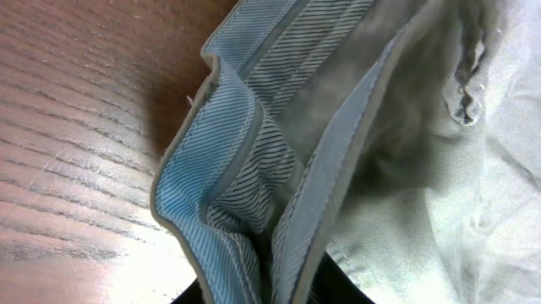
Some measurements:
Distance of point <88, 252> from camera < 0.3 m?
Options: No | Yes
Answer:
Yes
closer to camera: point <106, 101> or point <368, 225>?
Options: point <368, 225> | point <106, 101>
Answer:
point <106, 101>
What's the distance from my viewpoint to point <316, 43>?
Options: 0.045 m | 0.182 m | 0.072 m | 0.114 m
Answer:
0.114 m
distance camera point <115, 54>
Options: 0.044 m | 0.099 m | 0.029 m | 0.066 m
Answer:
0.099 m
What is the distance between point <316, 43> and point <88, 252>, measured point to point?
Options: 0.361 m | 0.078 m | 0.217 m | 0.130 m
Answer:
0.130 m
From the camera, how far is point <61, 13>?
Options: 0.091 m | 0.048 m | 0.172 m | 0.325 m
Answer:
0.091 m
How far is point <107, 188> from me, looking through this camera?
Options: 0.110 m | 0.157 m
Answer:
0.110 m
